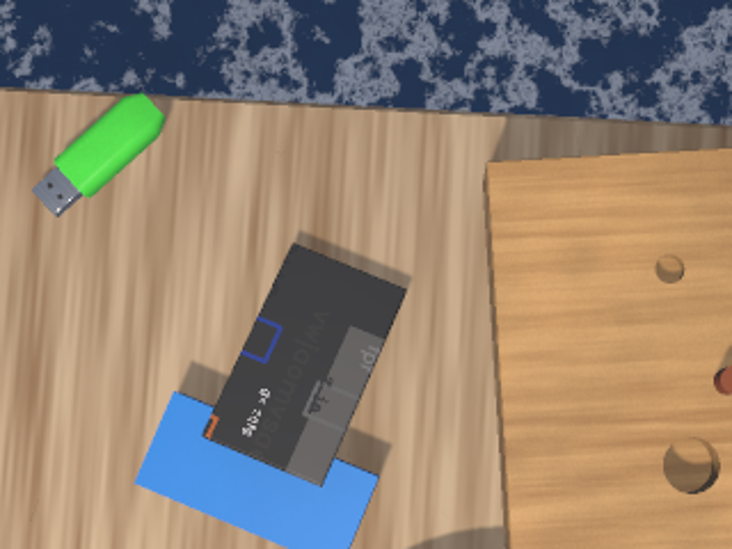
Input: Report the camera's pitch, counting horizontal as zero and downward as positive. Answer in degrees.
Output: 81°
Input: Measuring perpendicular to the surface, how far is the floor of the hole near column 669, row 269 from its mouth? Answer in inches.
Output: 0.2 inches
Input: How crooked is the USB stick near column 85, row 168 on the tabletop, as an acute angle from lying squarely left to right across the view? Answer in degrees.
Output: 42°
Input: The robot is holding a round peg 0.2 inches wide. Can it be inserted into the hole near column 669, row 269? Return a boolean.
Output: True
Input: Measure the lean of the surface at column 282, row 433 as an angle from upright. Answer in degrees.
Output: 79°
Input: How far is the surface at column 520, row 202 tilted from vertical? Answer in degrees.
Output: 90°
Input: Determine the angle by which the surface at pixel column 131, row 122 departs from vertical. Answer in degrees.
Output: 88°
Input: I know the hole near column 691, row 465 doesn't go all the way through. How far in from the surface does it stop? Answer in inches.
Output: 0.4 inches
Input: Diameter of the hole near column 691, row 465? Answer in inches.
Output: 0.7 inches
